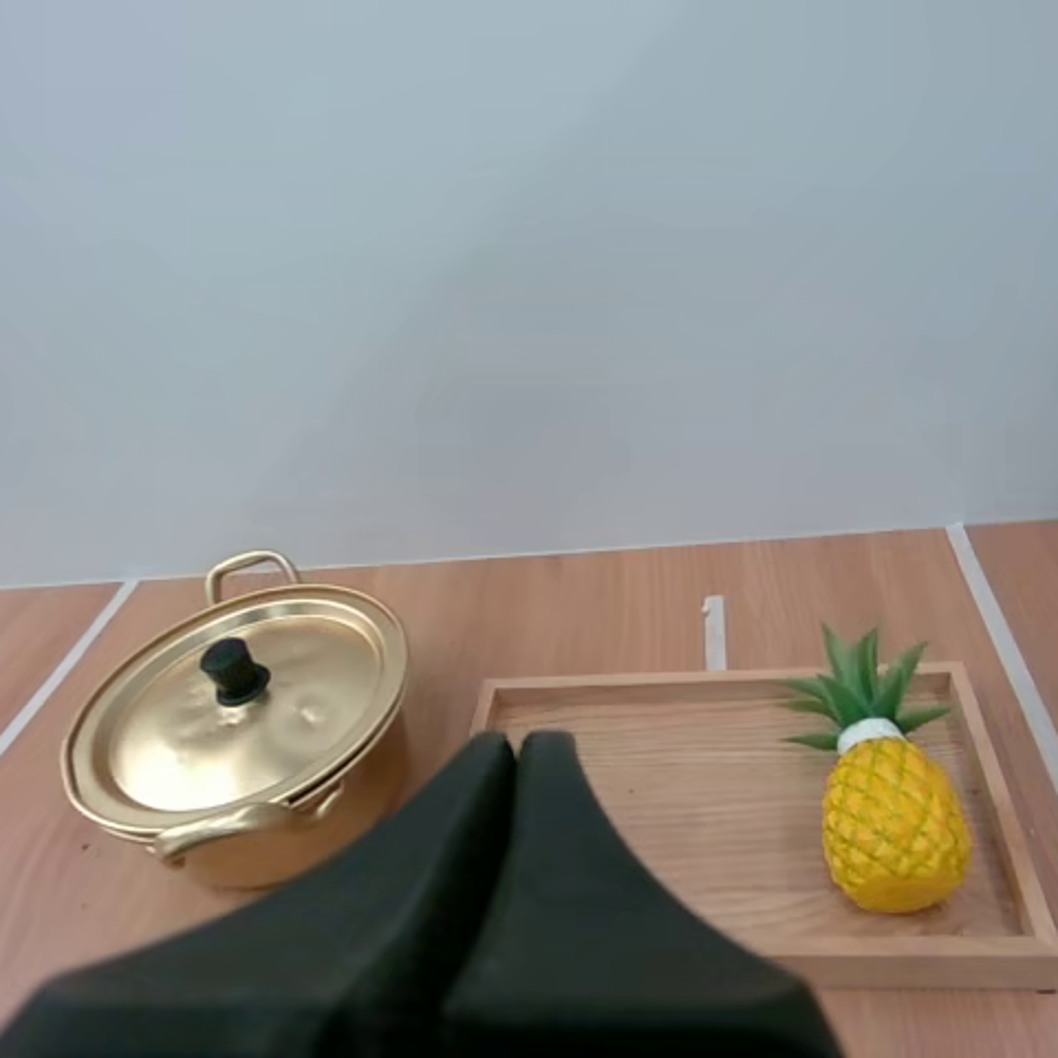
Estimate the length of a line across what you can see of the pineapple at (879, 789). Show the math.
Real size: about 11.6 cm
Edges: (853, 644), (902, 910)
Apparent size = sqrt((902 - 853)^2 + (910 - 644)^2) = 270 px
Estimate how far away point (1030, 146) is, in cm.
43.6
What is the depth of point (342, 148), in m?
0.459
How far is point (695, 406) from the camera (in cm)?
54.0
